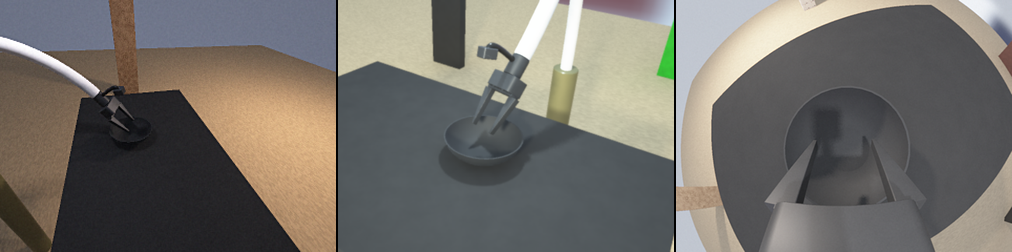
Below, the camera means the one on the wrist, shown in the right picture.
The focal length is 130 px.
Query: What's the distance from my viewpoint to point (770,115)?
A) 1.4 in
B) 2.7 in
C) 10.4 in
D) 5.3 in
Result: C
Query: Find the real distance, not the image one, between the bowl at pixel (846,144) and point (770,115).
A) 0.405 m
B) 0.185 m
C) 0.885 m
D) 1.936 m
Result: B
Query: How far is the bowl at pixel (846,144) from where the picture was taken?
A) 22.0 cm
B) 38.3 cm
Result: A
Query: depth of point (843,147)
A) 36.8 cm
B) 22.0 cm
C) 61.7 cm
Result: B
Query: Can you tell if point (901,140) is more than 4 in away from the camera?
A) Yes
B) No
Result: A
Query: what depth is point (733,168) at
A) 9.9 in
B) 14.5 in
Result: A
